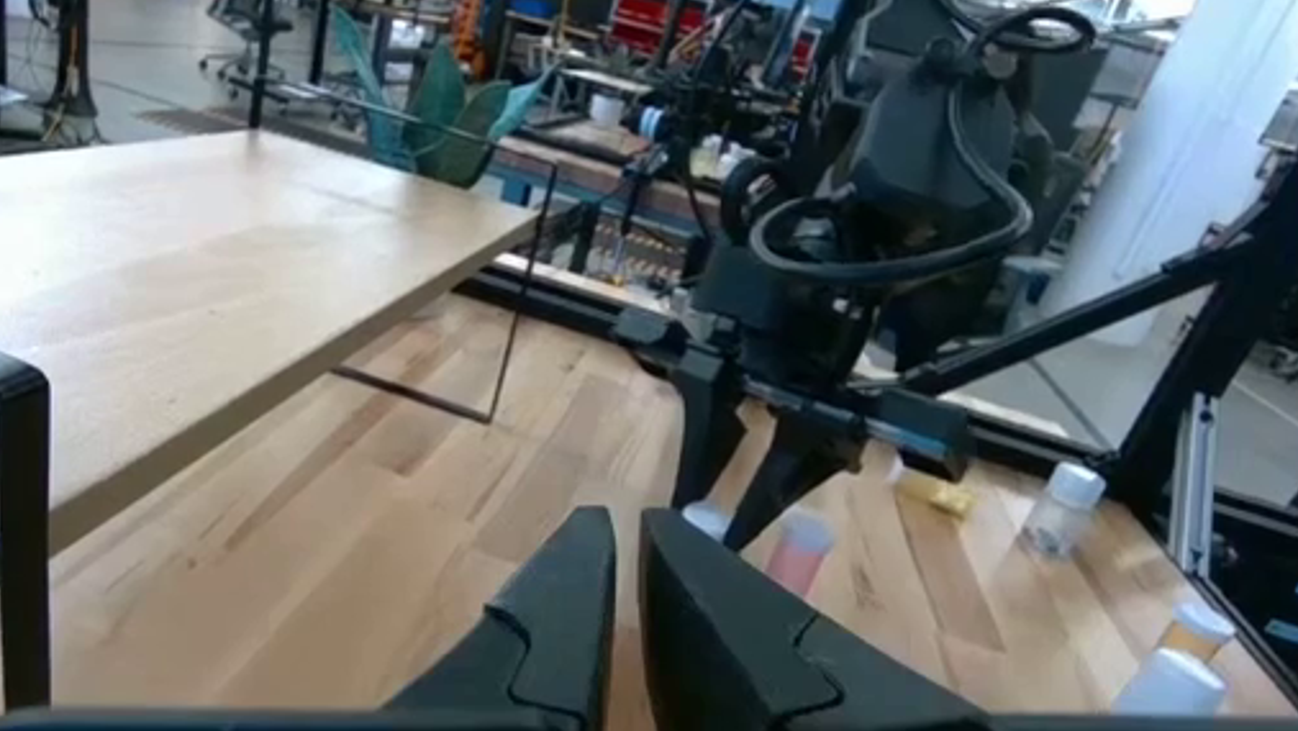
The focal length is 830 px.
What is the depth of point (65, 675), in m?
0.299
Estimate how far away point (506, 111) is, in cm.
65.4
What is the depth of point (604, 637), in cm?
7.2
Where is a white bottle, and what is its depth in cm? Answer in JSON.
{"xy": [1055, 527], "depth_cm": 59.4}
